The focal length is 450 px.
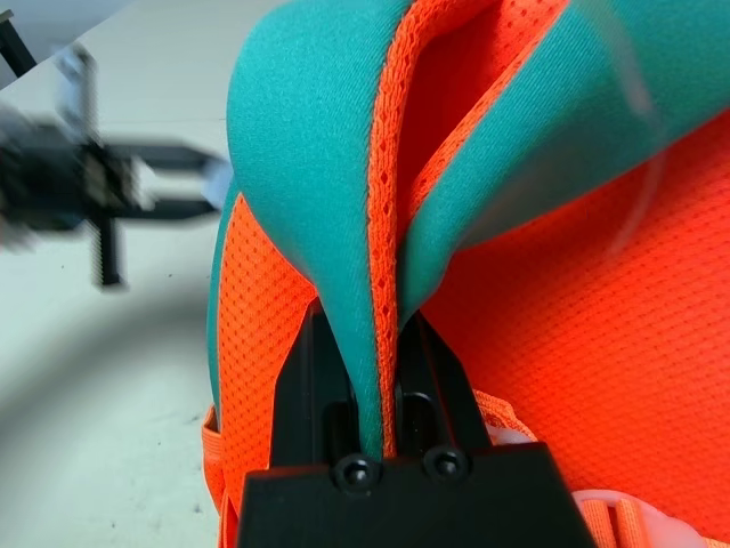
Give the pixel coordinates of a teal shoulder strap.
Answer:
(342,172)

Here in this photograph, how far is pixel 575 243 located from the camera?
134 mm

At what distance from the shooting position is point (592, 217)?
0.132 meters

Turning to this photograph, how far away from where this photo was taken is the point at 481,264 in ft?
0.456
